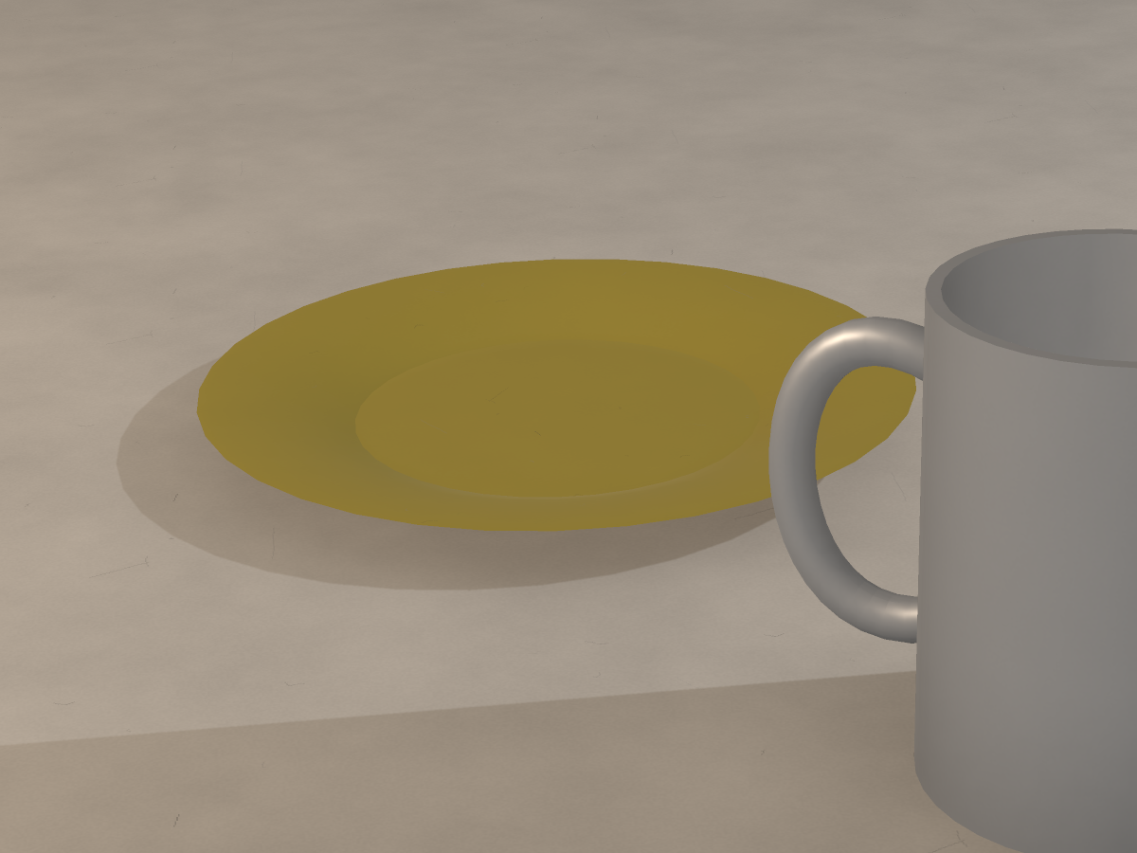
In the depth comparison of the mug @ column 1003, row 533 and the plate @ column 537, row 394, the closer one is the mug.
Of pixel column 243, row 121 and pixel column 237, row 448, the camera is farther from pixel column 243, row 121.
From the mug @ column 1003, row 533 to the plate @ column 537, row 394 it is 25cm.
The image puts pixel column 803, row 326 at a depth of 73cm.
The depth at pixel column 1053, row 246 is 52cm.
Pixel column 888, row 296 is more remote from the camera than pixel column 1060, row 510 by 32cm.
